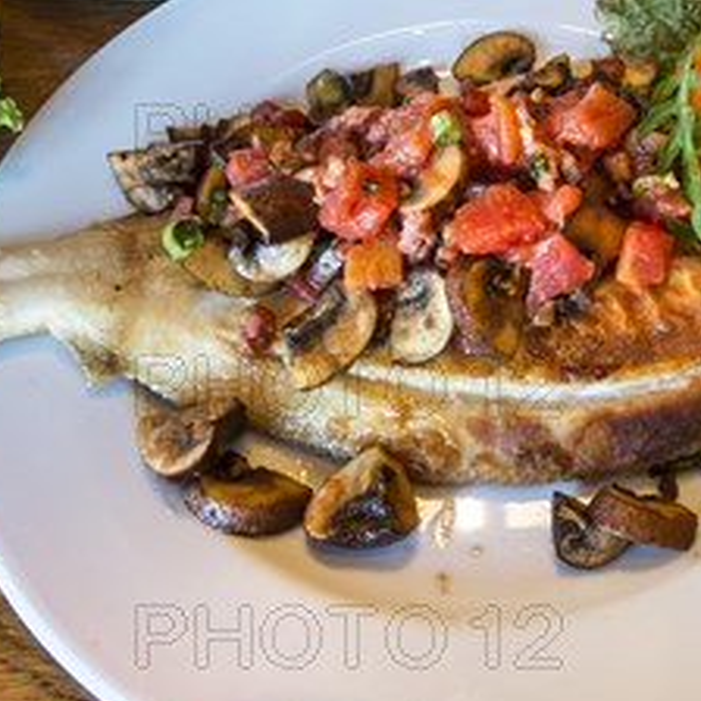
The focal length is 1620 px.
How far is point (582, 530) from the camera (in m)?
0.426
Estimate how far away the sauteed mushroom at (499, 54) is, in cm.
53.3
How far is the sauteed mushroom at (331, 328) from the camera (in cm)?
45.9
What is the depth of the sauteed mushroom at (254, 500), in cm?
43.4
